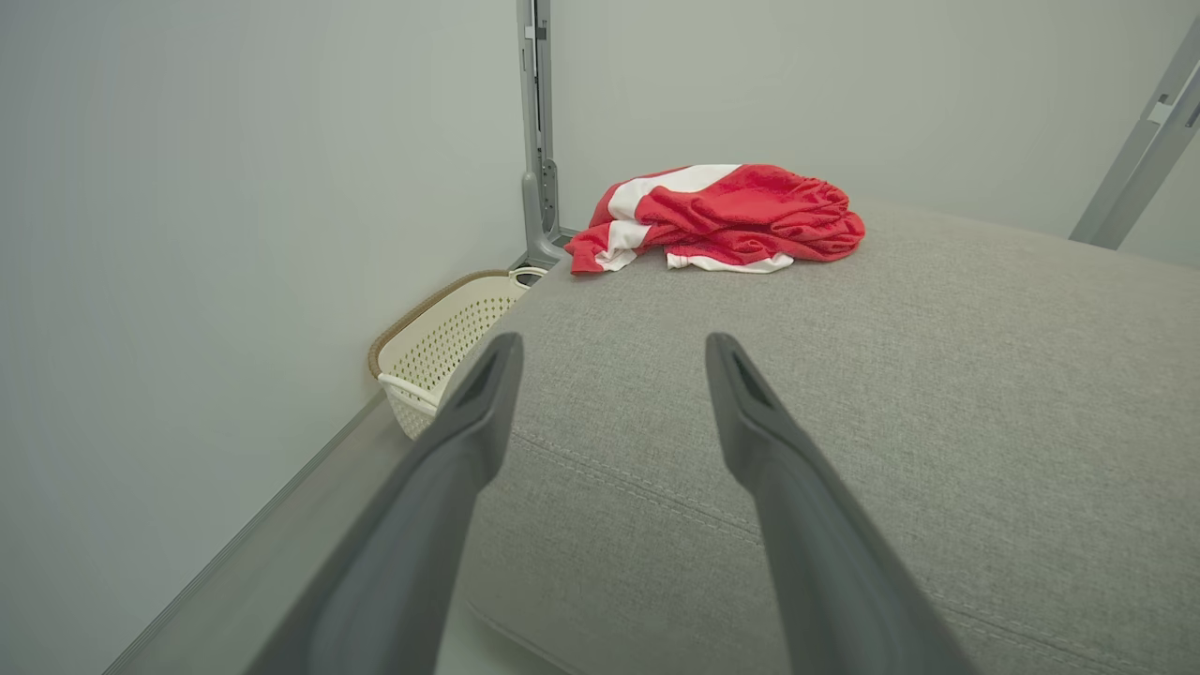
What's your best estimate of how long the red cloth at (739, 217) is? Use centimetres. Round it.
24 cm

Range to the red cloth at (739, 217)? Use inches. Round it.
15 in

